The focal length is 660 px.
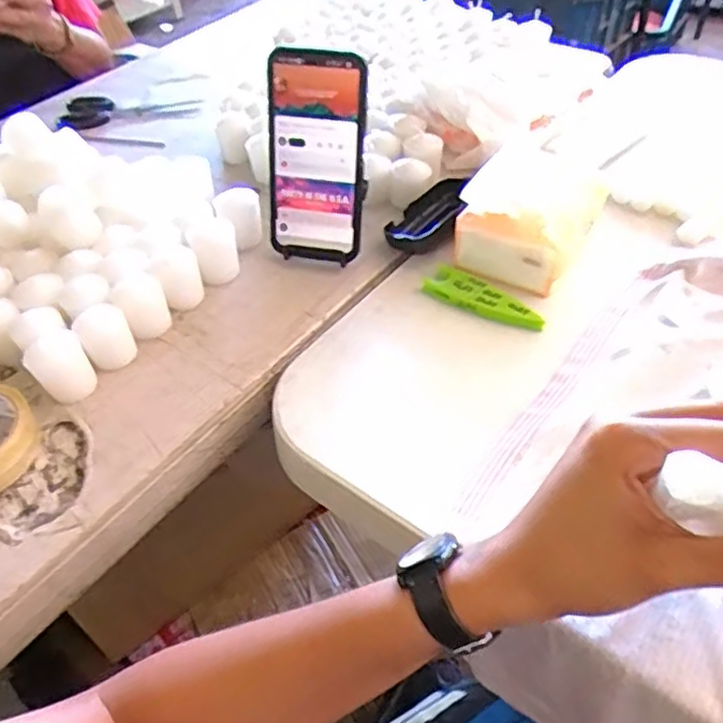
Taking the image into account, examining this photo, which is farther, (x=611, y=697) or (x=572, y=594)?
(x=611, y=697)

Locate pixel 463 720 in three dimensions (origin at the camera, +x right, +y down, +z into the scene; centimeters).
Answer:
(7.6, 26.6, 48.5)

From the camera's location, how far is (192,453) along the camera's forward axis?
46.7 cm

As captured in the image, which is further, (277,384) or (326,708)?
(277,384)

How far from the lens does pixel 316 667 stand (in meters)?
0.30

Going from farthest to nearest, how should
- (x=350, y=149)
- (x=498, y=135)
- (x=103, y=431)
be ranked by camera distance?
(x=498, y=135) → (x=350, y=149) → (x=103, y=431)

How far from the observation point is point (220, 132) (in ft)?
2.31

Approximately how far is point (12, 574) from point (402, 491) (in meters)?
0.25

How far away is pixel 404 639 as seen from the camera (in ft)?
0.97

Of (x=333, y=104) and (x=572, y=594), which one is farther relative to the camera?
(x=333, y=104)

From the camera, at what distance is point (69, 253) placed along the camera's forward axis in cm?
54.5

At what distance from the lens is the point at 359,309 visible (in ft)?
1.79

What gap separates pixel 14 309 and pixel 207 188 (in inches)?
7.84

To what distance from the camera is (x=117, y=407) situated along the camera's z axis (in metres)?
0.49

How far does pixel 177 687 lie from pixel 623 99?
0.73 metres

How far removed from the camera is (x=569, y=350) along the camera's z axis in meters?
0.50

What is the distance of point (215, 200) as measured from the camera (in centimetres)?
58.1

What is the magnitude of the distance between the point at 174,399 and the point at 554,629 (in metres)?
0.30

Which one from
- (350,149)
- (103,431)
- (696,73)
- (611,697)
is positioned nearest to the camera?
(611,697)

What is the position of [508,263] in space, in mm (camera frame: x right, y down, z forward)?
(121, -81, 539)

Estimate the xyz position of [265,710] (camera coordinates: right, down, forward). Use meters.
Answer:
(-0.045, 0.165, 0.311)

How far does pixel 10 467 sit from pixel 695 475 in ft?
1.34

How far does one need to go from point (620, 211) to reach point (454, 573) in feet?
1.44
